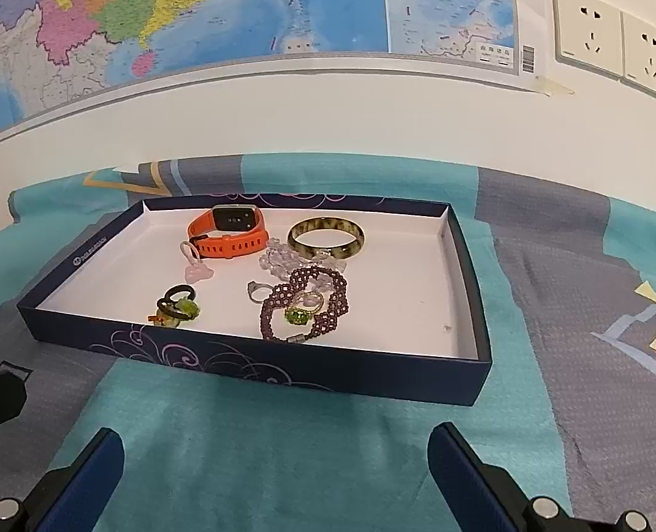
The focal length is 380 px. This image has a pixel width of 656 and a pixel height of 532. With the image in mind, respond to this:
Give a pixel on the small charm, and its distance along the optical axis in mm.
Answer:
(177, 310), 223 mm

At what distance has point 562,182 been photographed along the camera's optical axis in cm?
35.9

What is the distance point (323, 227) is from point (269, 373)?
178 mm

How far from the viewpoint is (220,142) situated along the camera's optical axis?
41.2 cm

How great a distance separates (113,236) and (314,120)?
23.6cm

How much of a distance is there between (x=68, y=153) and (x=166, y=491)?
1.695 ft

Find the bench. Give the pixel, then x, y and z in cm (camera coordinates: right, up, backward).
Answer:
(272, 515), at (-2.0, -9.8, -12.4)

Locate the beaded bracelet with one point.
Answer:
(306, 304)

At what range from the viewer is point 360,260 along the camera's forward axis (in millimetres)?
285

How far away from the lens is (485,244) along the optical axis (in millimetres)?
304

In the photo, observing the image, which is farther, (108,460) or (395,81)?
(395,81)

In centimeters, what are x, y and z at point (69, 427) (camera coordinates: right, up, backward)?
(-13.7, -8.3, -15.2)

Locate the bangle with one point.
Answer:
[325, 237]

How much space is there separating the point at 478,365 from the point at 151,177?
16.52 inches

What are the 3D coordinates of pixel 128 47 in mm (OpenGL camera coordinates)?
(-225, 280, -356)

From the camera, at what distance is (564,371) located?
186 mm

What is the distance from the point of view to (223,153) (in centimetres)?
41.8

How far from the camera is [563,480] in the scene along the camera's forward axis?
128 millimetres

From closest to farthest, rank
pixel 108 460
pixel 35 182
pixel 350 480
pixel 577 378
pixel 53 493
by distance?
pixel 53 493
pixel 108 460
pixel 350 480
pixel 577 378
pixel 35 182

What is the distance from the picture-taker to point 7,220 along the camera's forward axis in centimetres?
52.3

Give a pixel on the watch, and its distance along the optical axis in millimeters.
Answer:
(232,240), 283 millimeters

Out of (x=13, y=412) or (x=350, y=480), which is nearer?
(x=13, y=412)
